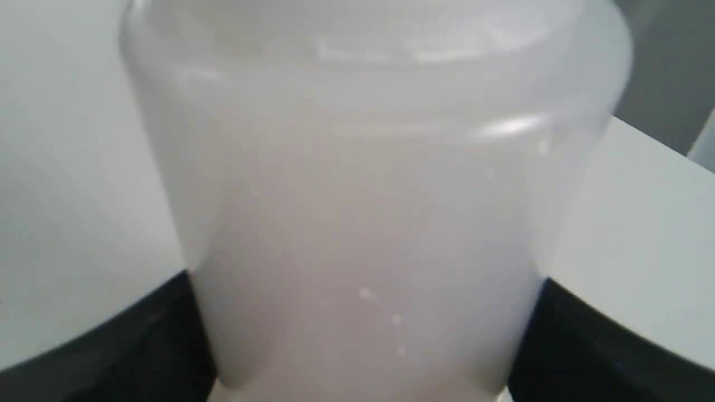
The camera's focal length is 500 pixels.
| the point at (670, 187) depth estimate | 13.7 inches. |
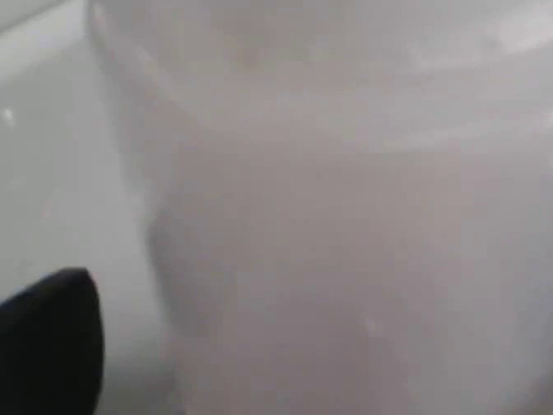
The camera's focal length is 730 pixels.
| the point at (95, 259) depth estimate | 9.6 inches. |
